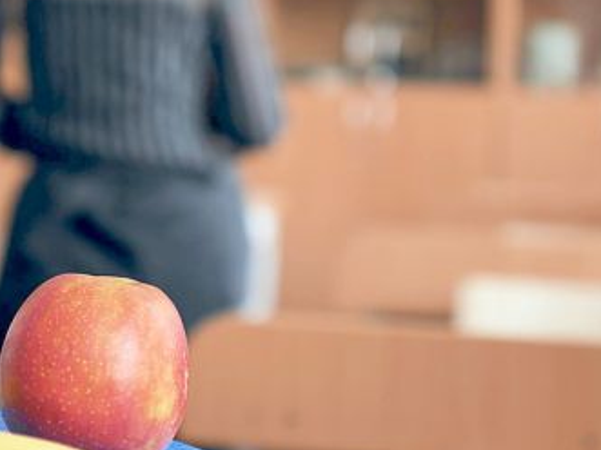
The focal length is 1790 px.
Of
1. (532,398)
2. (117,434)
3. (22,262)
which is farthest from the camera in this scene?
(22,262)

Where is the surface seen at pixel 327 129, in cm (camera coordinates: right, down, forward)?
(8, -30, 563)

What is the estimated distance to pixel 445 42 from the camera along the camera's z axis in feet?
18.8

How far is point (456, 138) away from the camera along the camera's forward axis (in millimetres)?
5546

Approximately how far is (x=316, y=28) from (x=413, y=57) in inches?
14.7

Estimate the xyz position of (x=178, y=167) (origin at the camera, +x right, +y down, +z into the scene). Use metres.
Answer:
(-0.16, -0.07, 2.32)

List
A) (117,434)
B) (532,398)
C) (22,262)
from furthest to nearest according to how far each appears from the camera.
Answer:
(22,262) > (532,398) > (117,434)

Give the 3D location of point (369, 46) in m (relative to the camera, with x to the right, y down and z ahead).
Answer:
(0.22, -0.58, 5.80)

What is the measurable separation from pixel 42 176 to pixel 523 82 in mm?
3478

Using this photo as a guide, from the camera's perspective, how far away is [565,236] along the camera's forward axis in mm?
4080

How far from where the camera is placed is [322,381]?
1.79m

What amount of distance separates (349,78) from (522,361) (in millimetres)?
4034

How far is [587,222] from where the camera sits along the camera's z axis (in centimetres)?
501

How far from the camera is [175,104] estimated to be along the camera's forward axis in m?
2.34

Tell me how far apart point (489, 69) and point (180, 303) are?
3.44m

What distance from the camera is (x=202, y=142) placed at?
7.86ft

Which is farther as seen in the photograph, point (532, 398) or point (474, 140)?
point (474, 140)

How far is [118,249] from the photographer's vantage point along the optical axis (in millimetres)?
2247

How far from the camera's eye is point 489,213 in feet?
15.1

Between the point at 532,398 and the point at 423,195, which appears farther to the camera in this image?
the point at 423,195

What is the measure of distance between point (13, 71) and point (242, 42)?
3613 mm

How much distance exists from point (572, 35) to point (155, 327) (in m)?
4.90
